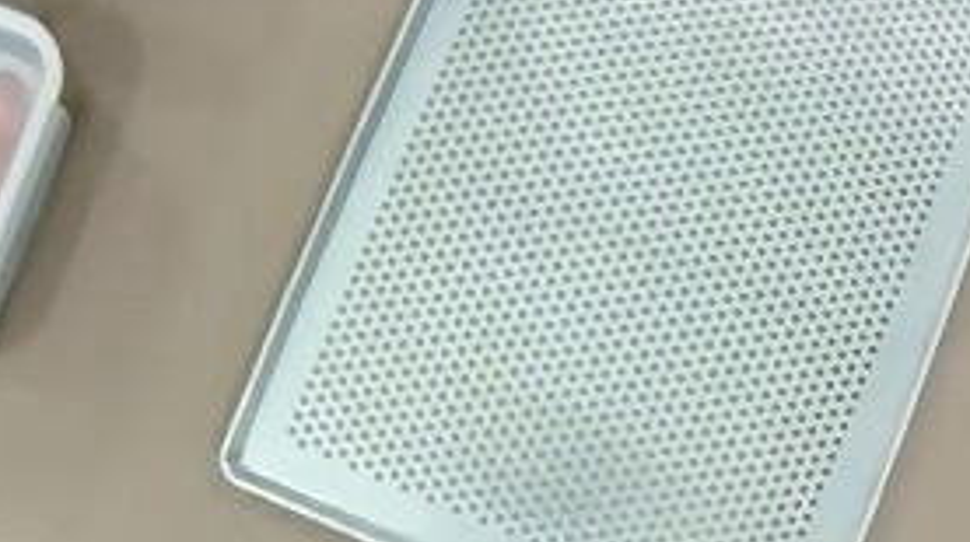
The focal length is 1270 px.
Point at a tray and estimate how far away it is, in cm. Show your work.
Position in the image: (600, 344)
Edges: (366, 112), (933, 345)
Apparent span = sqrt((933 - 366)^2 + (345 - 112)^2) = 613 px
Actual span: about 30.7 cm
Depth = focal length * actual span / apparent span = 1270 * 30.7 / 613 = 63.6 cm
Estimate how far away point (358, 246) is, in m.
0.62
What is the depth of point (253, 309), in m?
0.62
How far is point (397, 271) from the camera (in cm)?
62.3
